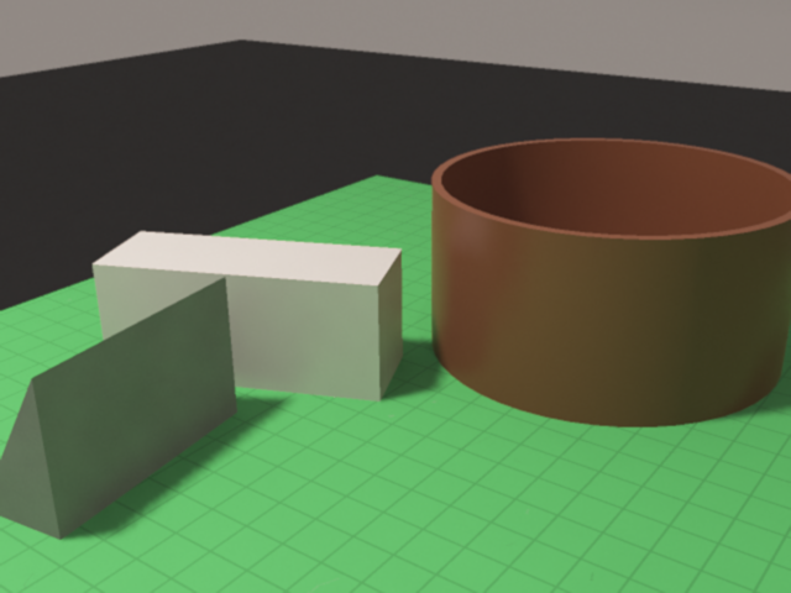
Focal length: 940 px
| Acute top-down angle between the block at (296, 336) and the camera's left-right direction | 13° |
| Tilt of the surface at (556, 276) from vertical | 0° |
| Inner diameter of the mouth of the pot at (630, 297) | 14.0 cm |
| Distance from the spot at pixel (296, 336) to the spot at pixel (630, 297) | 12.5 cm |
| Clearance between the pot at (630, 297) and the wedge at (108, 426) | 8.7 cm |
